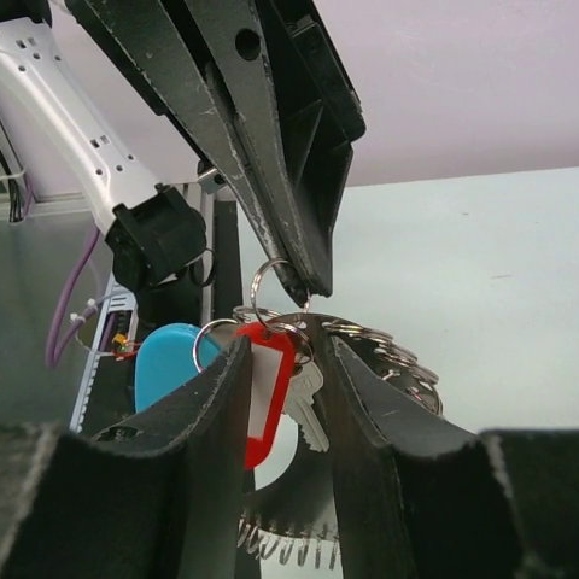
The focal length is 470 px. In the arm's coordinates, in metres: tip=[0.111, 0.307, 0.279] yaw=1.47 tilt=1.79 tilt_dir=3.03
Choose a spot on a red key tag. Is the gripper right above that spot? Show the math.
Red key tag: pixel (273, 346)
Spot straight below the gripper: (286, 345)
Error right in the image ≈ -0.004 m
Error up in the image ≈ -0.003 m
Image right, in the arm's axes = (cos(yaw), sin(yaw)) = (cos(1.47), sin(1.47)) = (0.101, 0.995)
Image up, in the arm's axes = (-sin(yaw), cos(yaw)) = (-0.995, 0.101)
Move = error right · image right + error up · image up = -0.004 · (0.101, 0.995) + (-0.003) · (-0.995, 0.101) = (0.003, -0.004) m
Goal = tip + move = (0.111, 0.307) + (0.003, -0.004) = (0.114, 0.303) m
Length of the move = √(0.003² + (-0.004)²) = 0.005 m
Lined up (within 0.02 m)? 0.005 < 0.02, so yes
